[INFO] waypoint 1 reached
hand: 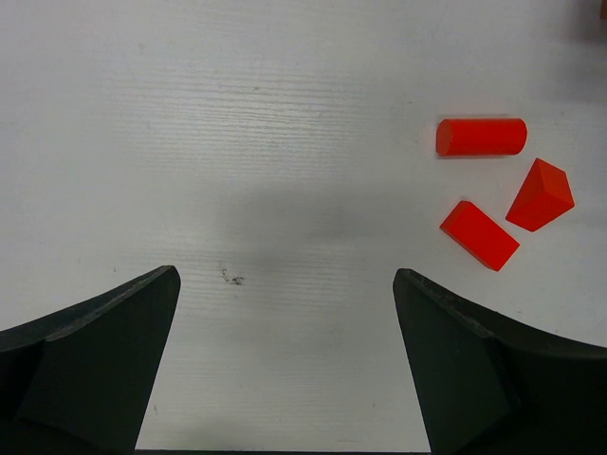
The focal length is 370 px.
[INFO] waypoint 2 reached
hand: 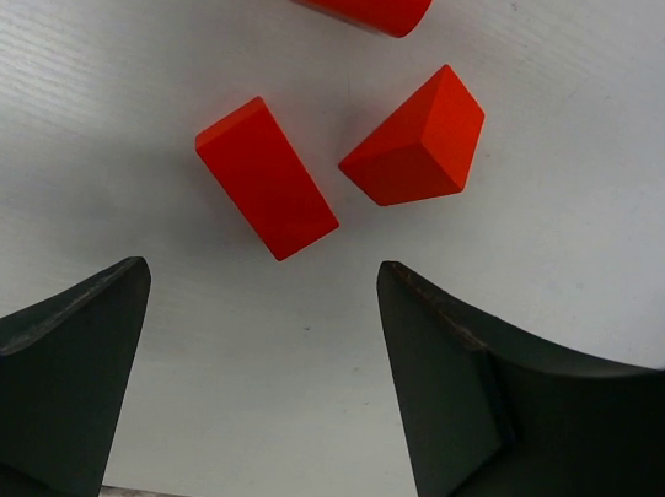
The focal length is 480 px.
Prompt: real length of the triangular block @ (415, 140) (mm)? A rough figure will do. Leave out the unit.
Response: 47

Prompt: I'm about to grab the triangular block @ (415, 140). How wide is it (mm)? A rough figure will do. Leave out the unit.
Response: 33

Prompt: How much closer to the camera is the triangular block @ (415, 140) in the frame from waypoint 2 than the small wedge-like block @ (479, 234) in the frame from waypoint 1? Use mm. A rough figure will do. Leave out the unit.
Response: 113

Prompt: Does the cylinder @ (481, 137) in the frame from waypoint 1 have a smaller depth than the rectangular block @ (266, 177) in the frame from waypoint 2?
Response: No.

